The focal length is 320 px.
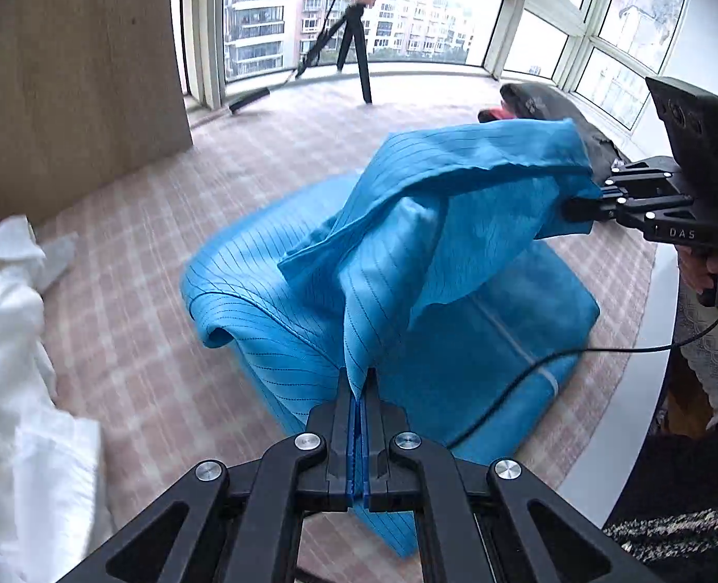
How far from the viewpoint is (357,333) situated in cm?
10.9

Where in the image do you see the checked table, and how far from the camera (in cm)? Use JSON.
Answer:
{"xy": [167, 232], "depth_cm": 29.4}

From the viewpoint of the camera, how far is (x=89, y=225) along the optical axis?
11.36 inches

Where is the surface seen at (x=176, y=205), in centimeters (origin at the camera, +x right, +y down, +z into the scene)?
(-21.1, -10.0, 31.8)

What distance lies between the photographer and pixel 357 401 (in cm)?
10.1

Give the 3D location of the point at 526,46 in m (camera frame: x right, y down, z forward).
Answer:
(0.721, -1.055, 0.933)

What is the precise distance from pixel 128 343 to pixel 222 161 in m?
0.26

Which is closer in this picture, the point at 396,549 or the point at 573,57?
the point at 396,549

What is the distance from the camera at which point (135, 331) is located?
0.23 m

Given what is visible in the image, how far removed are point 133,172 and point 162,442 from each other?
368 mm

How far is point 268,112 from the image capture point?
461mm

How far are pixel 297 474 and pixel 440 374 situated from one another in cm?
16.9

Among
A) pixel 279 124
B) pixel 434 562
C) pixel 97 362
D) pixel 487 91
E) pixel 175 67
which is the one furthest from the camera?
pixel 487 91

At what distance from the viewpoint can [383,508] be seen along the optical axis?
0.215 ft

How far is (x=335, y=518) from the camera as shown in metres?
0.17

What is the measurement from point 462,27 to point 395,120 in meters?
0.63

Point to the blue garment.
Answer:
[447,263]

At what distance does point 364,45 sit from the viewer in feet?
1.48

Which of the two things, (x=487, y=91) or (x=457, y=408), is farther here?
(x=487, y=91)
